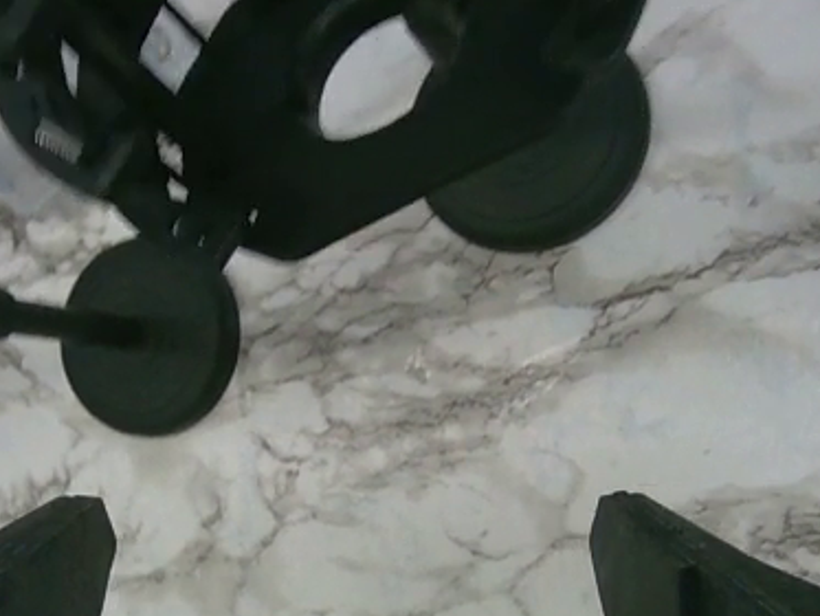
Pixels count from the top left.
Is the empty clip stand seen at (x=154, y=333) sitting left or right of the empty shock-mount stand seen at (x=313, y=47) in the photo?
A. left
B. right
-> A.
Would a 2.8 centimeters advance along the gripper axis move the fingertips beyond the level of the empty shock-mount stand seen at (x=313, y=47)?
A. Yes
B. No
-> B.
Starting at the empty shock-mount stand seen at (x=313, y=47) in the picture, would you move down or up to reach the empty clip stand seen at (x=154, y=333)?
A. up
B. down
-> B.
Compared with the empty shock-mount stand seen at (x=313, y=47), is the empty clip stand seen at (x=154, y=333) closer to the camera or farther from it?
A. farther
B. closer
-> A.
